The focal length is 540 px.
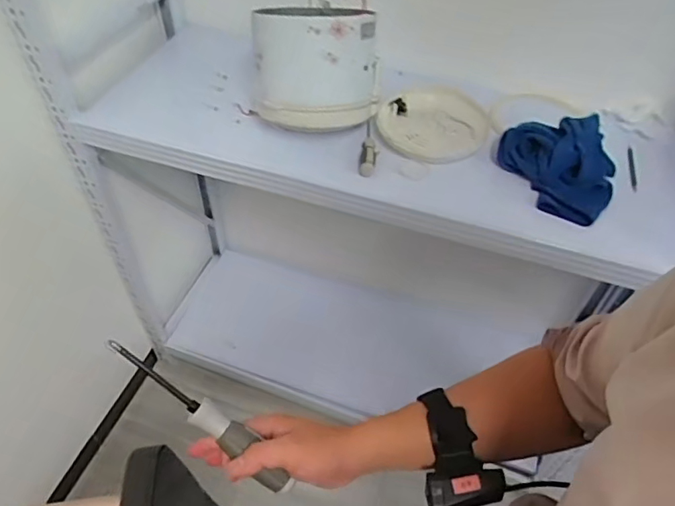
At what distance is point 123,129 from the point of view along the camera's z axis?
3.441 feet

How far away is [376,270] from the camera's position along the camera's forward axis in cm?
193.4

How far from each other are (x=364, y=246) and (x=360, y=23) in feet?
3.410

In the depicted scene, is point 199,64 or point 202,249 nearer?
point 199,64

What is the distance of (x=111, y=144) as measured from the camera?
1.068 meters

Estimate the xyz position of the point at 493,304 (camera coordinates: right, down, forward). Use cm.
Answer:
(59.4, 19.6, 204.0)

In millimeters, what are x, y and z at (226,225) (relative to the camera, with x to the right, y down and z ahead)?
(-390, -95, 1898)

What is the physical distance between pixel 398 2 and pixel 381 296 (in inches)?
47.88

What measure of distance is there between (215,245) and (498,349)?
116.7 centimetres

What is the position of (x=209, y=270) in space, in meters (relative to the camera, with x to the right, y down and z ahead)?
(-0.464, 0.062, 1.953)

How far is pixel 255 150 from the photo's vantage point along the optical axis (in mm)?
1038

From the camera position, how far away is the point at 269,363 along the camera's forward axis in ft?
6.793

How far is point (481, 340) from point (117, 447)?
1351mm

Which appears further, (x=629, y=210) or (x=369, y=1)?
(x=629, y=210)

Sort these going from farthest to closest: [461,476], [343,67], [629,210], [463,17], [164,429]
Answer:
1. [164,429]
2. [629,210]
3. [463,17]
4. [343,67]
5. [461,476]

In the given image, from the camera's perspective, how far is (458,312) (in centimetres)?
205.9

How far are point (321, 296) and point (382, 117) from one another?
110.6 cm

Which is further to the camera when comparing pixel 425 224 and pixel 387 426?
pixel 425 224

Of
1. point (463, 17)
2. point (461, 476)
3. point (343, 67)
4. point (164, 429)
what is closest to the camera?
point (461, 476)

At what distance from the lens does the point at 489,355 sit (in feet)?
7.035

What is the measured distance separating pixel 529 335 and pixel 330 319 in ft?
2.569

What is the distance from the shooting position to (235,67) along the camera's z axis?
1.186 metres

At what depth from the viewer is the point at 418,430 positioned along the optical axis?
506 mm
